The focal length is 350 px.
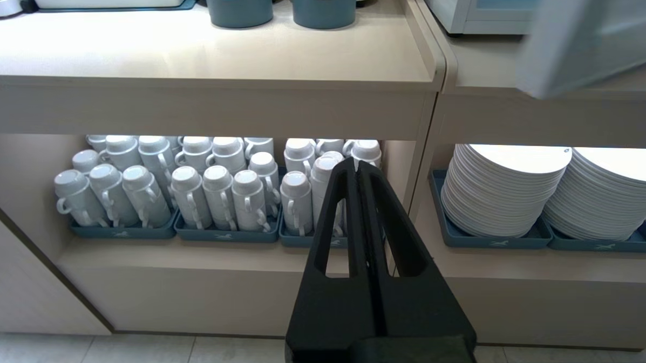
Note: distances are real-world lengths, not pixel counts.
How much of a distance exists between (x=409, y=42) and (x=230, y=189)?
509 mm

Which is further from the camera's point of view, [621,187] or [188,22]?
[621,187]

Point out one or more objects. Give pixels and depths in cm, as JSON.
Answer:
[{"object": "mini fridge", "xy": [460, 18], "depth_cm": 56.3}]

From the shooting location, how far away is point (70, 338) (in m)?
1.125

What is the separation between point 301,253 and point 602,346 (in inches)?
39.23

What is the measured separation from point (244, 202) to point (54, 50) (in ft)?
1.447

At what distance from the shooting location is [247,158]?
0.902m

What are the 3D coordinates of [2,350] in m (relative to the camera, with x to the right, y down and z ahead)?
(-1.005, 0.533, 1.105)

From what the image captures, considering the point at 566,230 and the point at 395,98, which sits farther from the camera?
the point at 566,230

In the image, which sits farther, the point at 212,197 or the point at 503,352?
the point at 503,352

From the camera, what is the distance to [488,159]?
760mm

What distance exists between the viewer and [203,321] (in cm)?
105.0

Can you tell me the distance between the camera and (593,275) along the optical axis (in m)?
0.840

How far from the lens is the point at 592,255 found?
2.879 feet

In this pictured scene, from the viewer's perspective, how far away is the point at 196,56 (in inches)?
21.58

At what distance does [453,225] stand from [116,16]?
90.1cm

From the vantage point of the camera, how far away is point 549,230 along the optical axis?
2.903 feet

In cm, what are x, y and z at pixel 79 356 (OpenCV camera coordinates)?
(-76.0, 54.7, 108.9)
